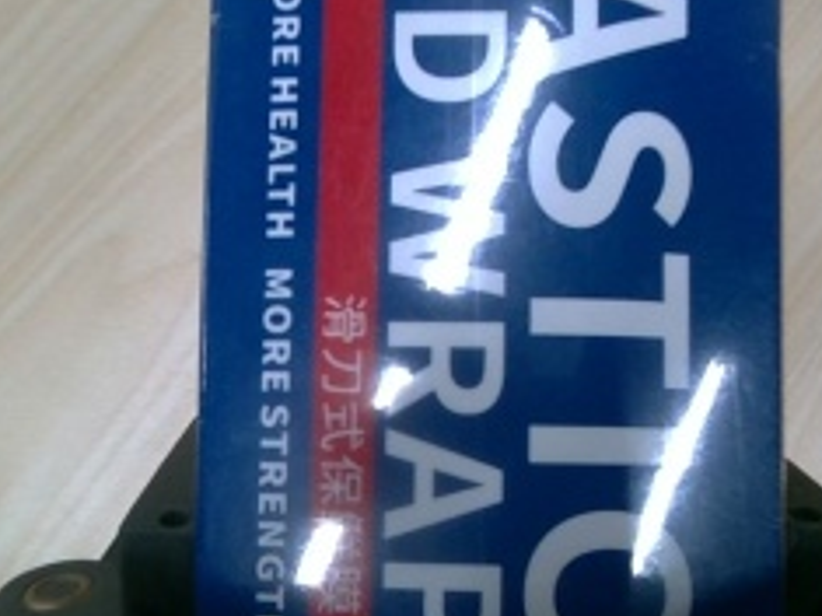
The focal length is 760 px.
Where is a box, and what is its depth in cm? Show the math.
Position in the image: (491, 565)
Opposite edges: (201, 402), (778, 402)
Size in the image = 778 − 201 = 577 px
Real size ≈ 4.6 cm
Distance from the camera = focal length × real size ÷ size in the image = 760 × 4.6 ÷ 577 = 6.1 cm
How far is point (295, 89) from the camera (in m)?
0.062
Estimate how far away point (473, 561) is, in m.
0.060
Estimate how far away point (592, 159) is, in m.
0.061
